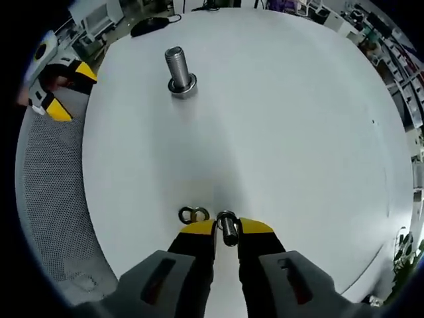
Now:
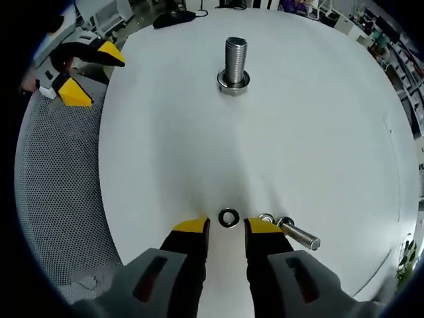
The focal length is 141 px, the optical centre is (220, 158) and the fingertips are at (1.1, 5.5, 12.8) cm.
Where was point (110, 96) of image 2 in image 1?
[92, 108]
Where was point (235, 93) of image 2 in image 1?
[184, 96]
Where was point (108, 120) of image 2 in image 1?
[89, 133]
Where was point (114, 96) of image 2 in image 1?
[95, 108]
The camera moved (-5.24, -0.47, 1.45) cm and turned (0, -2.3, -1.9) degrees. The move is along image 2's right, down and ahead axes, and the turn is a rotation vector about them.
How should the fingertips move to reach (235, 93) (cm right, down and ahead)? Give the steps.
In image 1: (184, 96)
Lens distortion: too large to triangulate
Estimated depth ≈ 14.6 cm
Right of the camera ≈ 1.7 cm
Down from the camera ≈ -7.4 cm
From the fingertips = (right, down, depth) - fingertips = (1.7, -7.4, 14.6) - (1.1, 5.5, 12.8) = (0.6, -12.9, 1.8) cm
Between the fingers? no
